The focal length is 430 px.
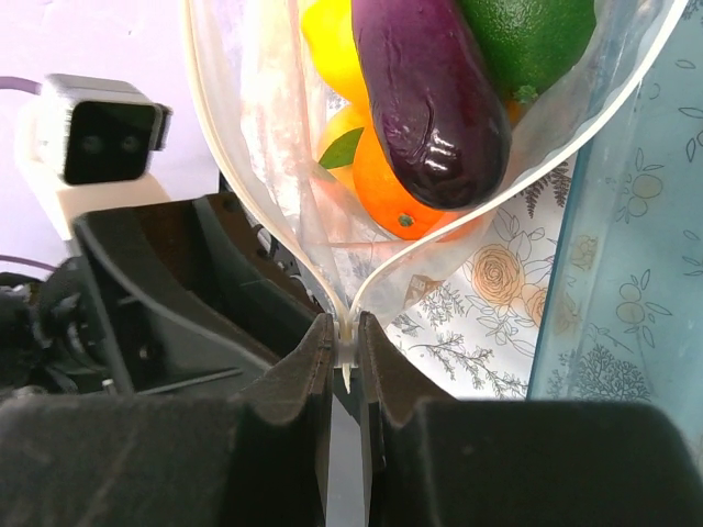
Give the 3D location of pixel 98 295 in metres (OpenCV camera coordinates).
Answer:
(-0.102, 0.011, 0.173)

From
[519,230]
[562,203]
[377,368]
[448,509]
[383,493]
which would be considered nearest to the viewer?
[448,509]

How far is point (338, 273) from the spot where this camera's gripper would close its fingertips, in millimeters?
18

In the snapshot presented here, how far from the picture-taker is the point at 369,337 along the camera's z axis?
11.6 cm

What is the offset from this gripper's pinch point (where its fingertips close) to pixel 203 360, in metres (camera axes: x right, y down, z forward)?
(-0.058, 0.018, 0.024)

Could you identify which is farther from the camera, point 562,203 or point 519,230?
point 519,230

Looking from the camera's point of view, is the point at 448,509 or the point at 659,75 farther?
the point at 659,75

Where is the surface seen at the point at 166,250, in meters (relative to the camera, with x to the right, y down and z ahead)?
(-0.083, -0.008, 0.192)

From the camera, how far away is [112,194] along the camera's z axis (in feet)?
0.673

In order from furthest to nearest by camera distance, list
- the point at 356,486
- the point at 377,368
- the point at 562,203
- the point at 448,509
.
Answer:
the point at 356,486 > the point at 562,203 > the point at 377,368 > the point at 448,509

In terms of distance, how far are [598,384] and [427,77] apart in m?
0.186

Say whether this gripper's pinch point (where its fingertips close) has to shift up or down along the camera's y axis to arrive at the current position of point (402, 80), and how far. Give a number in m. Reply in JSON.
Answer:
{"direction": "up", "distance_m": 0.082}

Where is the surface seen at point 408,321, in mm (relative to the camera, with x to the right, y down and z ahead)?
(46, 43, 354)

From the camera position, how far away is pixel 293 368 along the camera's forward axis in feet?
0.310

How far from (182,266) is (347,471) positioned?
15.01 inches

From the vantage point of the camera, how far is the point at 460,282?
0.301 metres

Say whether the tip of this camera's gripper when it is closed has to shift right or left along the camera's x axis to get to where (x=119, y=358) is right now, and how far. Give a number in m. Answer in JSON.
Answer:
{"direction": "left", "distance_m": 0.094}

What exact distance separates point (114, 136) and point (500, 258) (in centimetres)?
22.1

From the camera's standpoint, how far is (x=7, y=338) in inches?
8.02

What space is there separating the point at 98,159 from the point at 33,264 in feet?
1.786

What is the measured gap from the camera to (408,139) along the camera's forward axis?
0.142 m

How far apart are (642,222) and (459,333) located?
0.463 ft

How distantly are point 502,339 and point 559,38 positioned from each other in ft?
0.593

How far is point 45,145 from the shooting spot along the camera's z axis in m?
0.191

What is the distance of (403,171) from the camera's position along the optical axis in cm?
14.4

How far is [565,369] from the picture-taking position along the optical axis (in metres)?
0.243

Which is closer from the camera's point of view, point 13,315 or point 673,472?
point 673,472
